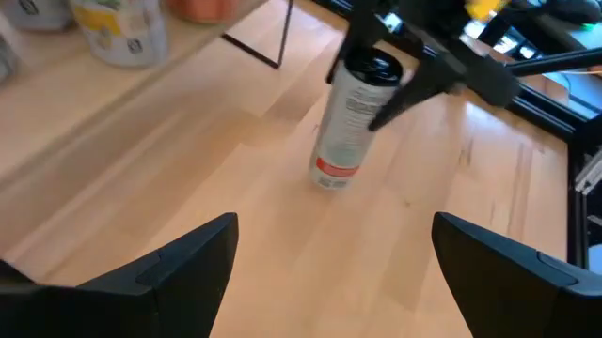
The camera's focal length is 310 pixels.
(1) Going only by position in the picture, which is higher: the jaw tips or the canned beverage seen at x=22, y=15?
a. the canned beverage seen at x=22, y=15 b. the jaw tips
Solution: a
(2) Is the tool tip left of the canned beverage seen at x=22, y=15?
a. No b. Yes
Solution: a
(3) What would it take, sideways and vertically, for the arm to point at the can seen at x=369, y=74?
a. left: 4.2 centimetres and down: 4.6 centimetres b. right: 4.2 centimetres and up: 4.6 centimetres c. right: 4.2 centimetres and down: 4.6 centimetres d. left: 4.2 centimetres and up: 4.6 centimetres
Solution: b
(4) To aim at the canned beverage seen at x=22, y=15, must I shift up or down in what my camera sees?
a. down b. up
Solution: b
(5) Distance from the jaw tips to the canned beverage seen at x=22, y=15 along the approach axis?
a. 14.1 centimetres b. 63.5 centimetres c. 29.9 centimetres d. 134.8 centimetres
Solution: a
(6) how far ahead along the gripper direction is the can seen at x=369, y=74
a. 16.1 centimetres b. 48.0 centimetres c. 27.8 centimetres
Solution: a
